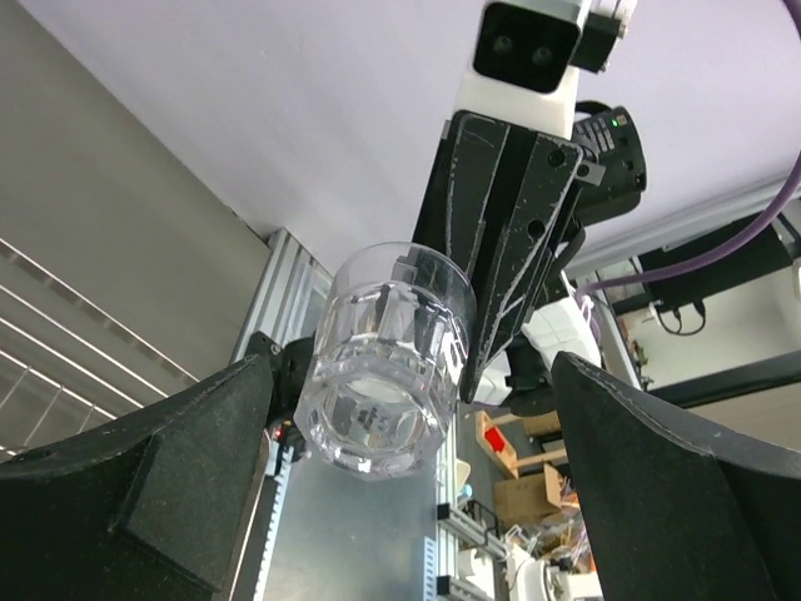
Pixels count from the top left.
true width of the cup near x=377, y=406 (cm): 4.9
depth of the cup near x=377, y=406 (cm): 14.6
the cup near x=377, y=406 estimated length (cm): 8.6
